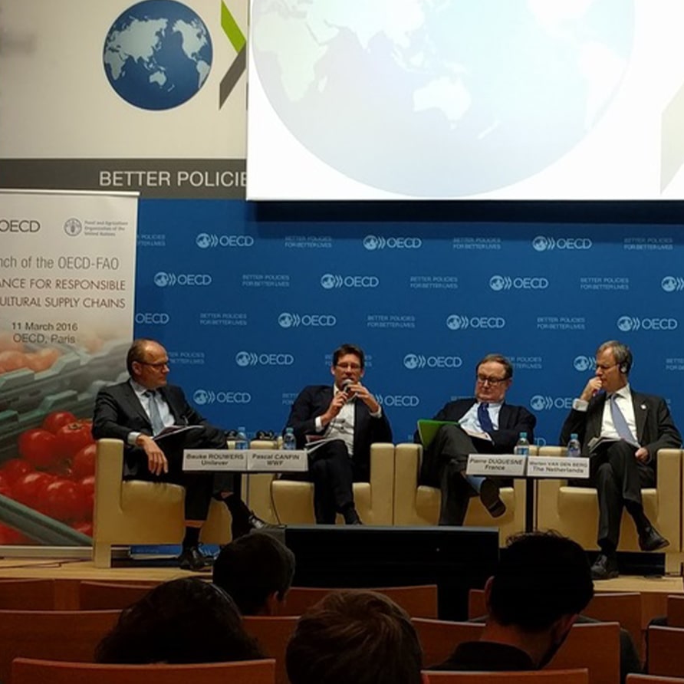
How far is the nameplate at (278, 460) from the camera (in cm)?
730.1
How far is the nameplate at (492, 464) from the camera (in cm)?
709.4
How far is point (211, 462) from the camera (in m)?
7.277
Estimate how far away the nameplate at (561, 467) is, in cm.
711.3
